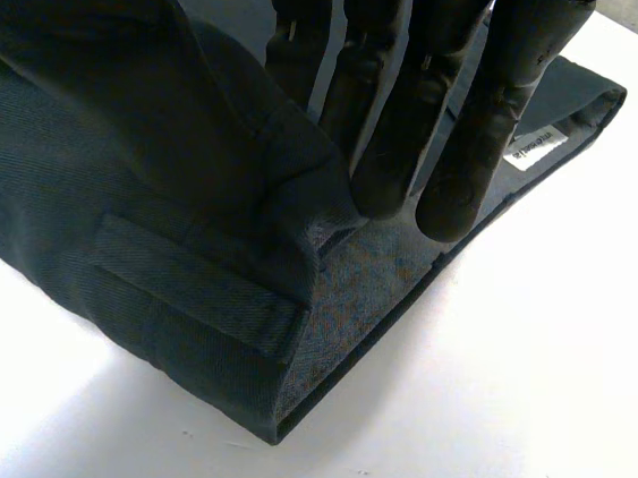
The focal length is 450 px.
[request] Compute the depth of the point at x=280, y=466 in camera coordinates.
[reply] 124 millimeters
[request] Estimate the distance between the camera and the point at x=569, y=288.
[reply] 198 millimeters
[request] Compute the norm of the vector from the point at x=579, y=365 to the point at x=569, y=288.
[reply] 39 millimeters
